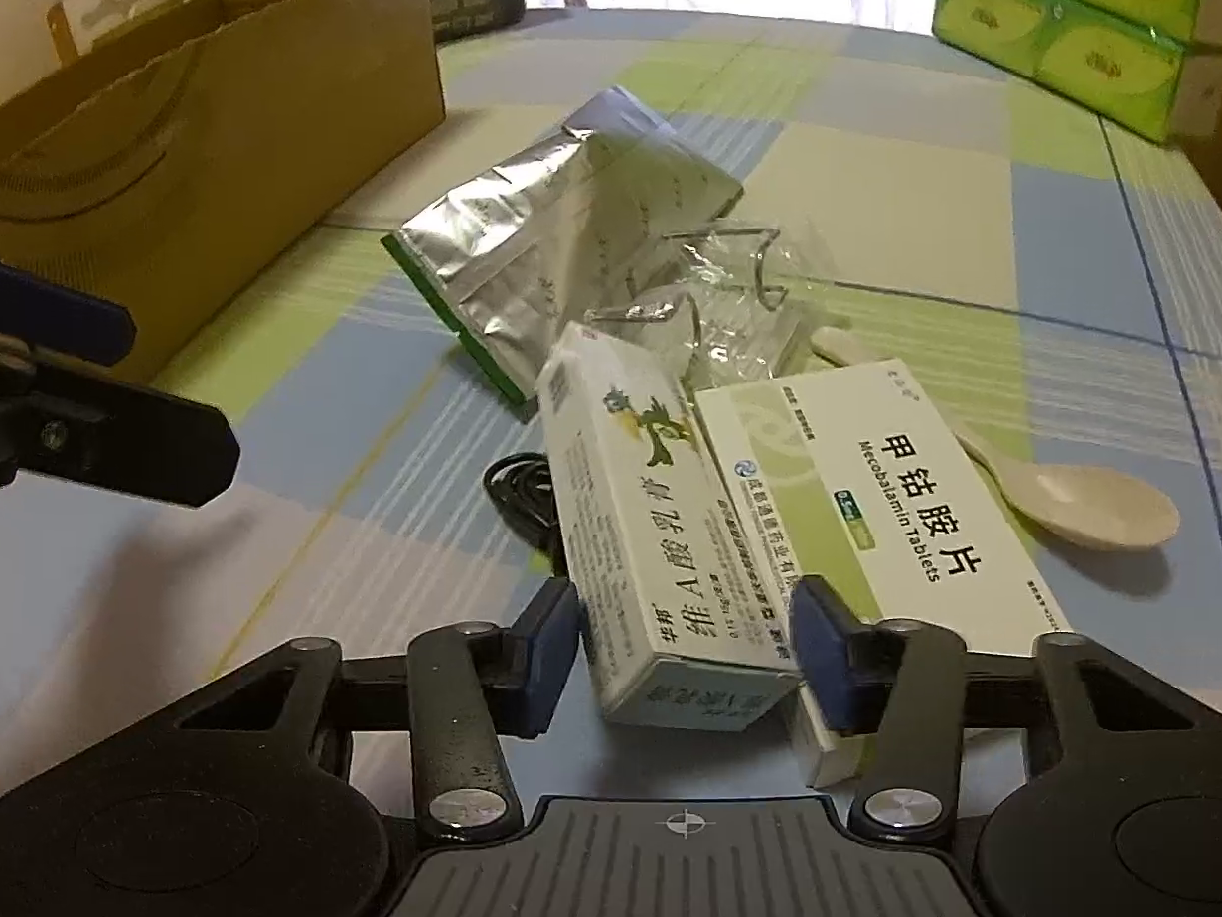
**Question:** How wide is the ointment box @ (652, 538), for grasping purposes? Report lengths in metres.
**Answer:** 0.039 m

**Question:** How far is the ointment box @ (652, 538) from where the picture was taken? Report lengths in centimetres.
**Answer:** 14.0 cm

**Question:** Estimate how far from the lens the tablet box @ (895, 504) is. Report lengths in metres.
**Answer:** 0.194 m

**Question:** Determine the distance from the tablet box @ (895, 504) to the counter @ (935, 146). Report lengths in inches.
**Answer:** 12.5 in

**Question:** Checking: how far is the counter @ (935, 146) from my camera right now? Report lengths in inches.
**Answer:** 16.8 in

